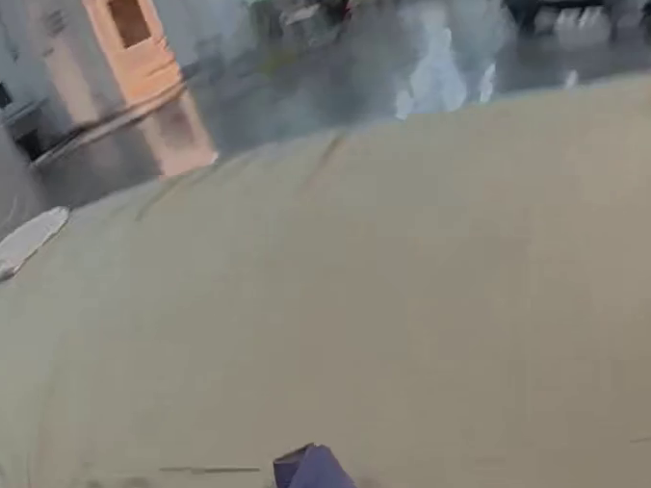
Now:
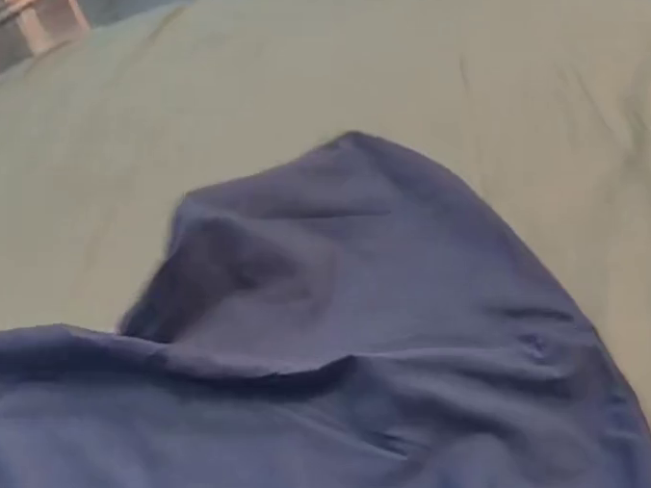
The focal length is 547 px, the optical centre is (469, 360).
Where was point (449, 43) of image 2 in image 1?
[558, 178]
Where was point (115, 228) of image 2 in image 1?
[333, 296]
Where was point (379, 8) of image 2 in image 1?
[504, 148]
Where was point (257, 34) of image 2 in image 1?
[412, 166]
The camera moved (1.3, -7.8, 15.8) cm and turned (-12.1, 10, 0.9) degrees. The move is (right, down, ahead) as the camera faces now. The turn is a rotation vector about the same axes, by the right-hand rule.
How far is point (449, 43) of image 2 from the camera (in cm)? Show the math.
Match in image 1: (558, 178)
Lens distortion: too large to triangulate
Depth ≈ 40.3 cm
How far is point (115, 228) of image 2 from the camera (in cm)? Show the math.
Match in image 1: (333, 296)
Lens distortion: too large to triangulate
Depth ≈ 30.6 cm
